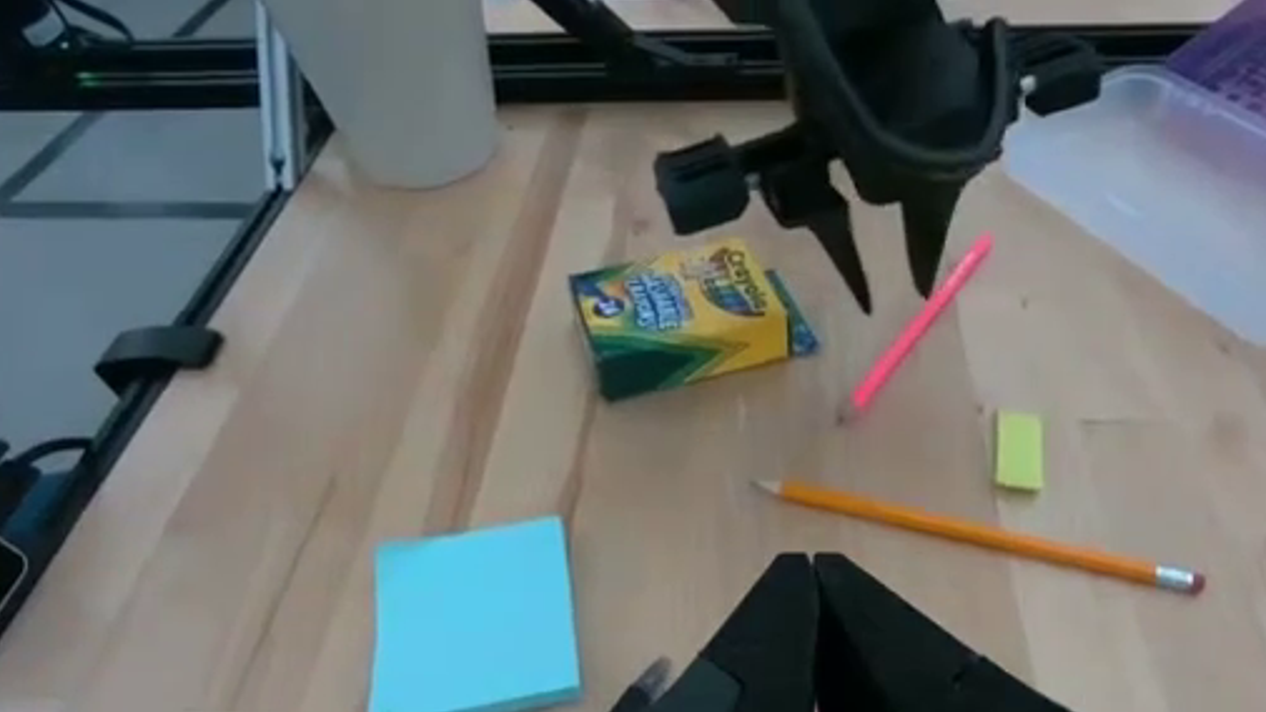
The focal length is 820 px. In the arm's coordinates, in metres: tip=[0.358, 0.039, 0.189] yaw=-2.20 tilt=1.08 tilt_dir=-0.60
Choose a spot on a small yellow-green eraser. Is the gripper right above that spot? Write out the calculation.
Small yellow-green eraser: pixel (1019, 452)
Going straight down, the gripper lands: below the image
Gap right in the image ≈ 0.111 m
Gap up in the image ≈ 0.184 m
Image right, in the arm's axes = (cos(yaw), sin(yaw)) = (cos(-2.20), sin(-2.20)) = (-0.589, -0.808)
Image up, in the arm's axes = (-sin(yaw), cos(yaw)) = (0.808, -0.589)
Move = gap right * image right + gap up * image up = 0.111 * (-0.589, -0.808) + 0.184 * (0.808, -0.589) = (0.083, -0.198) m
New position = tip + move = (0.358, 0.039) + (0.083, -0.198) = (0.441, -0.159) m
Distance to move = sqrt(0.083^2 + (-0.198)^2) = 0.215 m
Lined up (within 0.02 m)? 0.215 >= 0.02, so no
